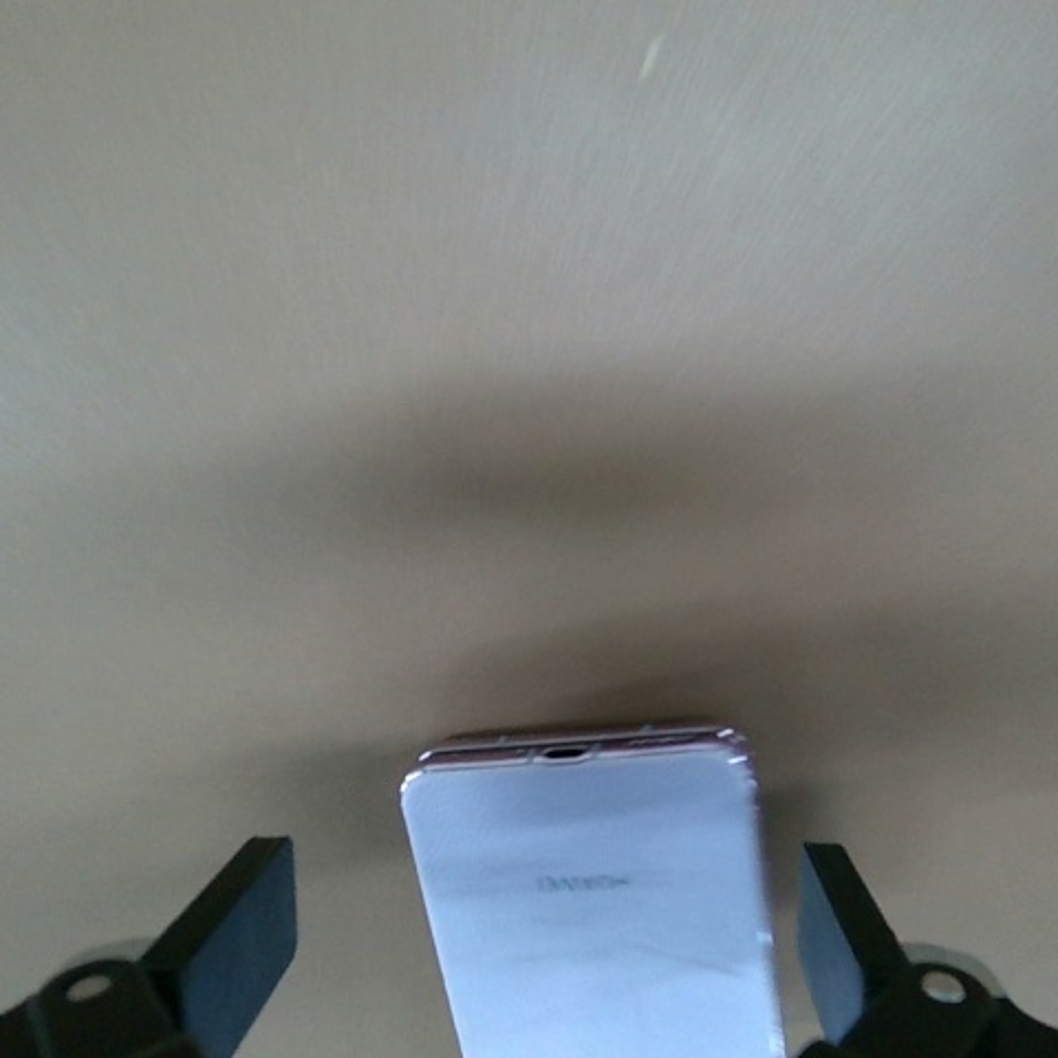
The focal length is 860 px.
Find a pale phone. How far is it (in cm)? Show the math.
Pixel: (591, 871)
Endpoints: (428, 916), (764, 882)
Span in the image = √((764 - 428)² + (916 - 882)²) = 338 px
Actual span ≈ 7.3 cm
Depth = focal length × actual span / span in the image = 860 × 7.3 / 338 = 18.6 cm
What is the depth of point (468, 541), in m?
0.18
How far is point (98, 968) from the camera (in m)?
0.11
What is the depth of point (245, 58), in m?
0.16
